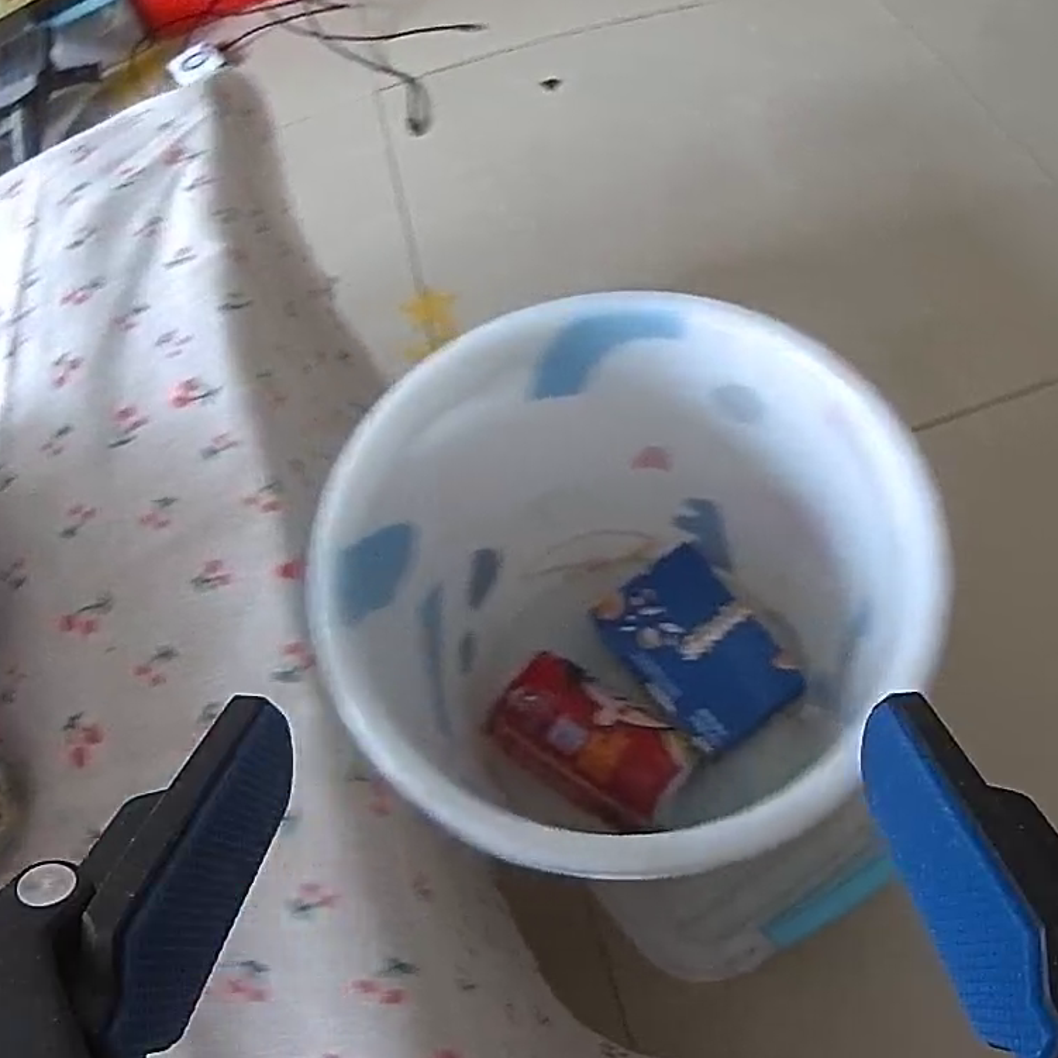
Physically, the blue box @ [679, 627] is about 3.5 inches in length.
Based on the photo, the length of the red wrapper @ [616, 761] is estimated at 3.2 inches.
The red wrapper @ [616, 761] lies at a distance from the blue box @ [679, 627] of about 3.1 inches.
Depth comparison of the red wrapper @ [616, 761] and the blue box @ [679, 627]: the farther is the blue box.
The true width of the red wrapper @ [616, 761] is 1.8 inches.
